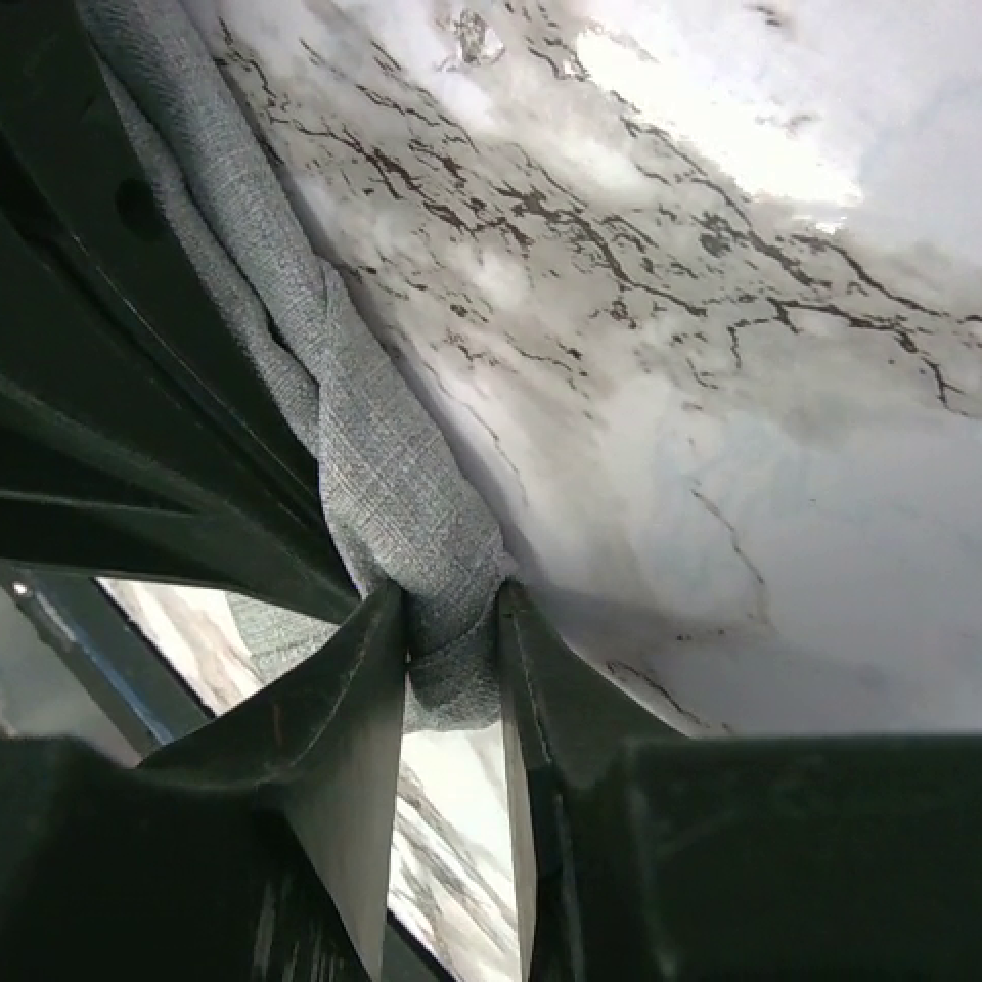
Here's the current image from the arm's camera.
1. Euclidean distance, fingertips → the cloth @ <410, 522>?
0.9 inches
